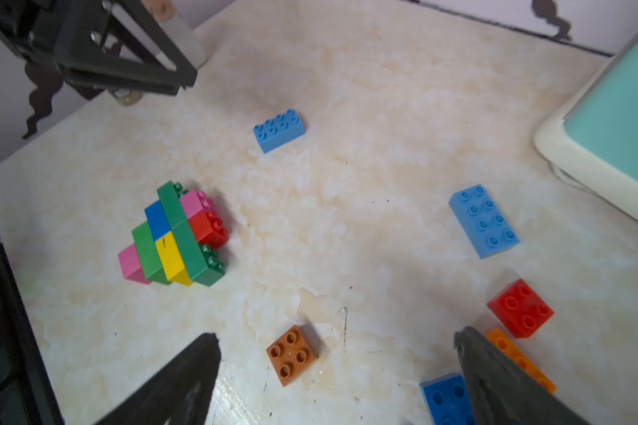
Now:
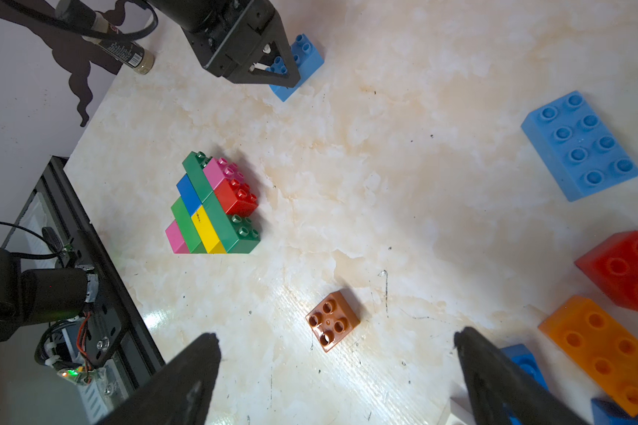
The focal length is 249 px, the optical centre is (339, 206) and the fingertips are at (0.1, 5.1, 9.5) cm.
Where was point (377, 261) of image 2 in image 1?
[338, 299]
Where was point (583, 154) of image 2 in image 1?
[486, 225]
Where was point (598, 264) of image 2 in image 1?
[500, 302]
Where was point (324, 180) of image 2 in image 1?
[297, 224]
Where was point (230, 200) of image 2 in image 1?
[205, 230]
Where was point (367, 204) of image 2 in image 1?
[334, 248]
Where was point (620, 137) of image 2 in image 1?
[507, 218]
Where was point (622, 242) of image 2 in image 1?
[513, 286]
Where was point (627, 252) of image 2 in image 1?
[516, 293]
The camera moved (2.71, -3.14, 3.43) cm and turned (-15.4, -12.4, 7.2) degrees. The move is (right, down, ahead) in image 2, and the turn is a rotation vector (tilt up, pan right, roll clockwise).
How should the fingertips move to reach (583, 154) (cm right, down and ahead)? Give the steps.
Same point in image 1: (486, 225)
Lens distortion: small, but non-square pixels can throw off triangulation
Depth by eye ~ 16.3 cm
Right of the camera ~ 16.1 cm
Down from the camera ~ -3.1 cm
From the fingertips = (right, down, depth) - fingertips = (16.1, -3.1, 16.3) - (0.1, 5.1, 9.5) = (16.0, -8.2, 6.8) cm
Between the fingers? no
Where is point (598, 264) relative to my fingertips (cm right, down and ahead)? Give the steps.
Same point in image 1: (500, 302)
Lens distortion: small, but non-square pixels can throw off triangulation
Depth by eye ~ 15.2 cm
Right of the camera ~ 15.9 cm
Down from the camera ~ 3.4 cm
From the fingertips = (right, down, depth) - fingertips = (15.9, 3.4, 15.2) - (0.1, 5.1, 9.5) = (15.8, -1.7, 5.7) cm
Between the fingers? no
